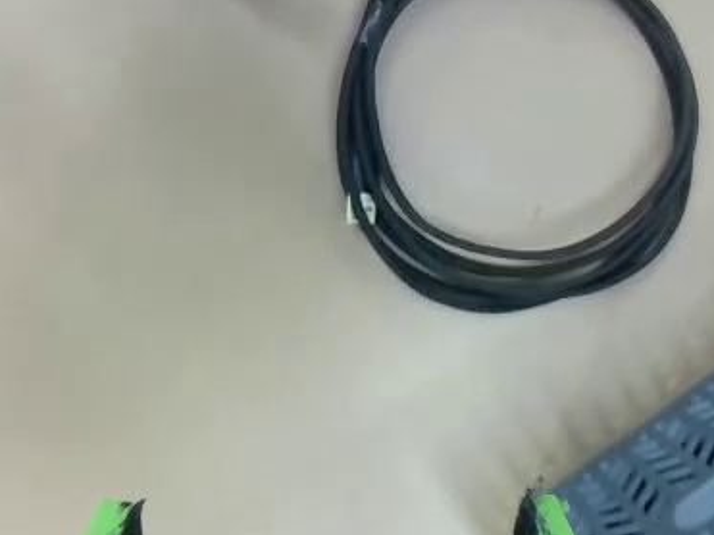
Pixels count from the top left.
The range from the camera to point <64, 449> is 11.8 in.
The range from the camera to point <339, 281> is 11.8 in.
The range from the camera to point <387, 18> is 10.9 in.
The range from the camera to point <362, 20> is 11.0 in.
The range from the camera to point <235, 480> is 12.1 in.
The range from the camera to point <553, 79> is 11.7 in.
